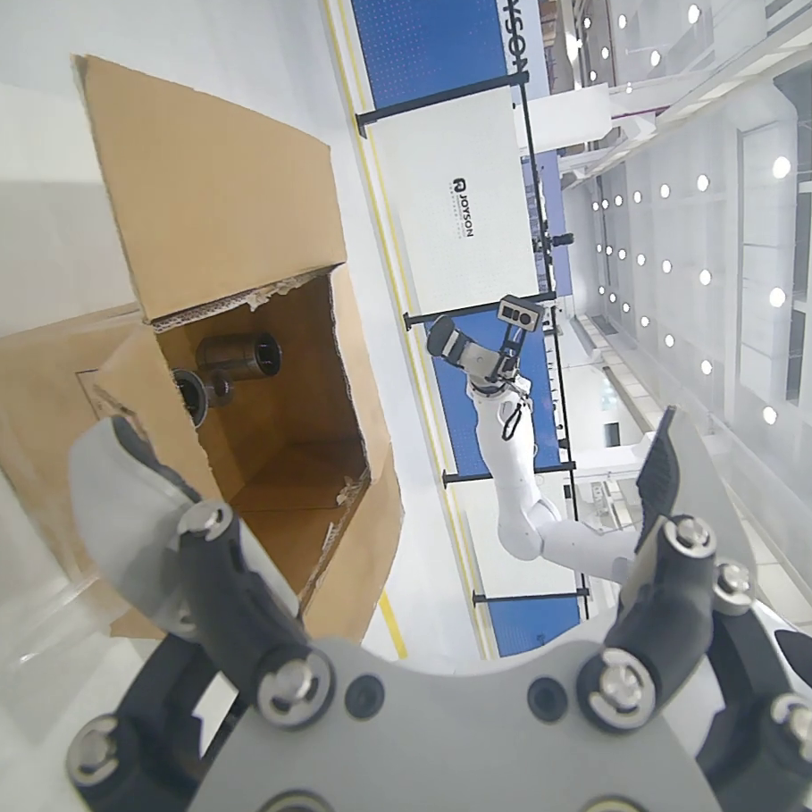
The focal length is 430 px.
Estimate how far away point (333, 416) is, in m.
0.554
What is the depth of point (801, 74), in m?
4.515
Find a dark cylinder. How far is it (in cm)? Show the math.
Pixel: (239, 354)
Edges: (237, 334), (240, 380)
Size in the image = √((240 - 237)² + (380 - 334)²) = 46 px
Actual size ≈ 4.7 cm
Depth = focal length × actual size / size in the image = 430 × 4.7 / 46 = 43.9 cm
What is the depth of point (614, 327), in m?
8.369
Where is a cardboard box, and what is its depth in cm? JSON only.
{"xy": [223, 200], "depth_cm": 25.7}
